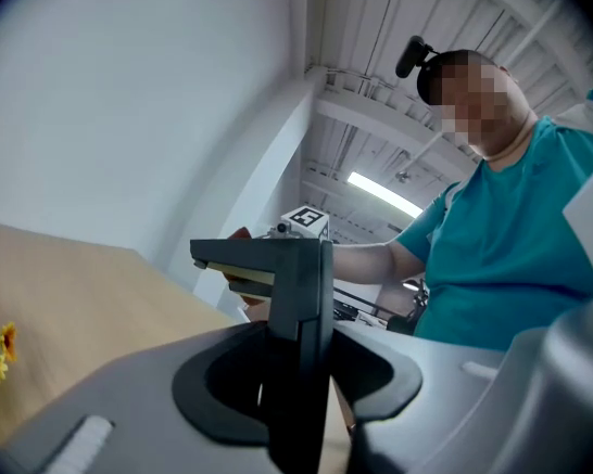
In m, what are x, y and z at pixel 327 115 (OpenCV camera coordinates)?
(0.331, -1.283, 1.496)

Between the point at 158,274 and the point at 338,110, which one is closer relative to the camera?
the point at 158,274

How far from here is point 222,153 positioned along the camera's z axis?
0.972 meters

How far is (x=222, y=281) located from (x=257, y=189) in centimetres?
78.0

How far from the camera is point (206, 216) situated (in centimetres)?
94.1

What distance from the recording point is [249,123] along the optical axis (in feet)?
3.466

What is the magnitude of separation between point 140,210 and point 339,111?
1809 millimetres

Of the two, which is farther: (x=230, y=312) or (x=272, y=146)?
(x=230, y=312)

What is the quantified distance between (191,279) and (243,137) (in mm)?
1029

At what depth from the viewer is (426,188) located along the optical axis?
6.807 feet

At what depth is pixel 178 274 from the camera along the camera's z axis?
0.876 metres

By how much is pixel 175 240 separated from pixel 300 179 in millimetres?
2559

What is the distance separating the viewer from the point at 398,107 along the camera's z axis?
1304 mm

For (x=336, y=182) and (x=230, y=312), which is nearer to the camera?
(x=230, y=312)

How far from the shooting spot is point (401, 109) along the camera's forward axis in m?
1.295

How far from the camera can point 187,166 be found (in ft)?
2.487

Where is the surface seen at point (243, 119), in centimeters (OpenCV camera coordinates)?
(-36.5, -83.5, 99.0)
